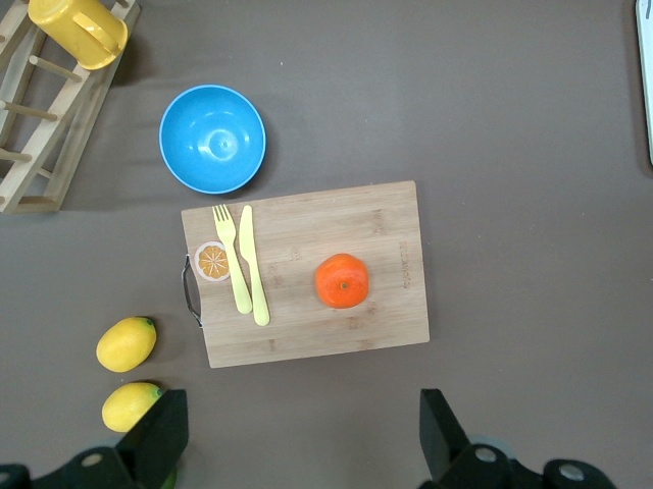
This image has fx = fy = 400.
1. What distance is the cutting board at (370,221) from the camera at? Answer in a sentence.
The cutting board at (370,221) sits about 55.2 centimetres away.
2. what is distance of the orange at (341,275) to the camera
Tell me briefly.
About 50.4 centimetres from the camera.
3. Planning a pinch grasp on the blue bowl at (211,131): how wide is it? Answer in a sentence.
I'd say 13.4 centimetres.
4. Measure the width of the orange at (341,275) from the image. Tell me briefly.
Maybe 6.9 centimetres.
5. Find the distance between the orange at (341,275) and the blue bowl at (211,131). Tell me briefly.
About 26.0 centimetres, straight-line.
